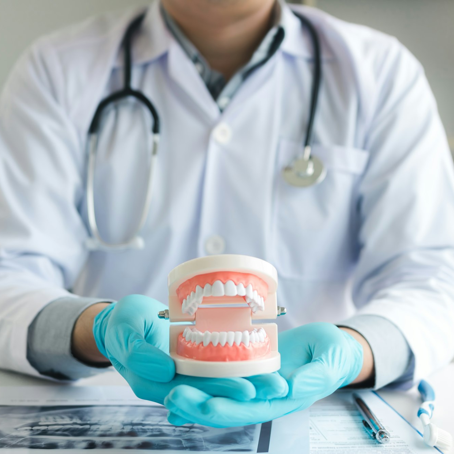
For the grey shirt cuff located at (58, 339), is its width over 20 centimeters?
No.

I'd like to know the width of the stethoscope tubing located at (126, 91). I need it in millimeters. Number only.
261

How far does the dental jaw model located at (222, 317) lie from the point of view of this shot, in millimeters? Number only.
582

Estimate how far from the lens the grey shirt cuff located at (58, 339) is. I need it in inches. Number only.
27.7

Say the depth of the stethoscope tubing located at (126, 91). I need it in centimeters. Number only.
89.4

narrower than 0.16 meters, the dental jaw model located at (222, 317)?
Yes.

